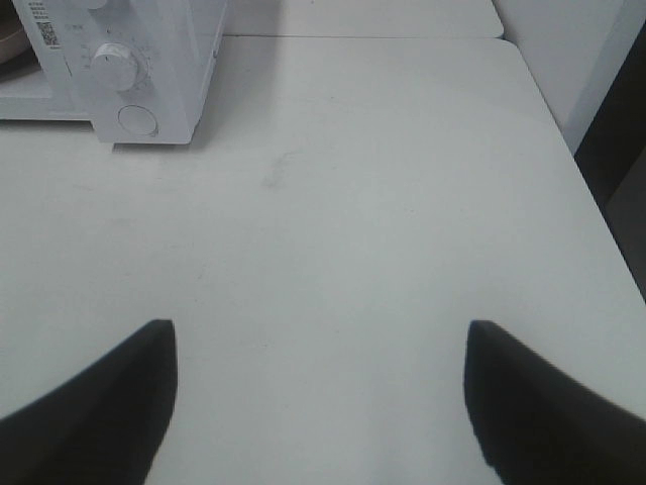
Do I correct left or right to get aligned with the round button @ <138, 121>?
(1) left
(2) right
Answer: (1) left
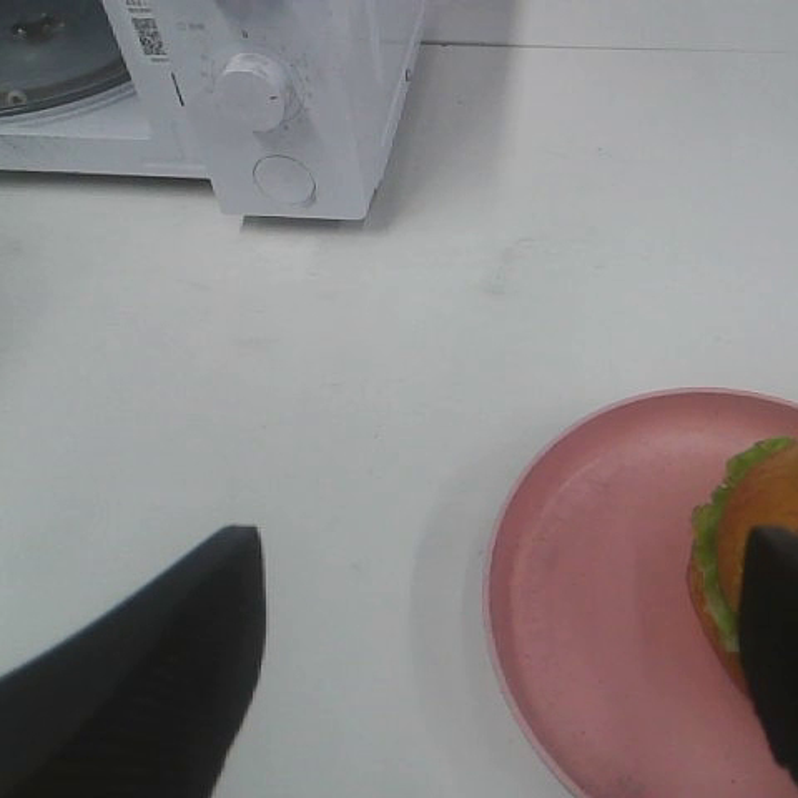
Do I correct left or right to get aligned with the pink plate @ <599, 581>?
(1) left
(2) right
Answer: (2) right
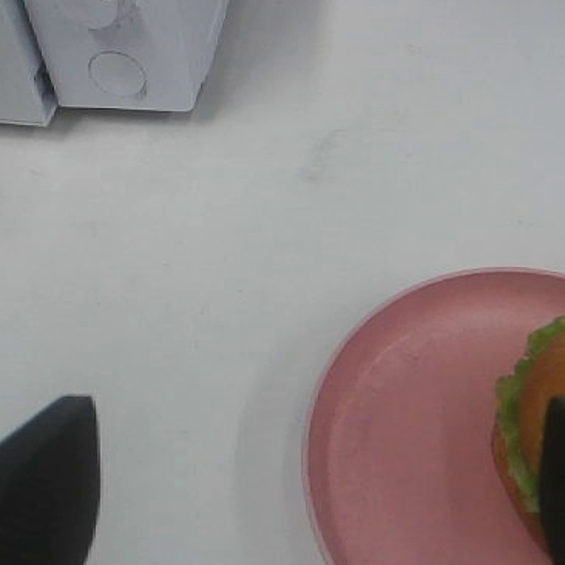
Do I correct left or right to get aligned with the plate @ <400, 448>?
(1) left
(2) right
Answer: (2) right
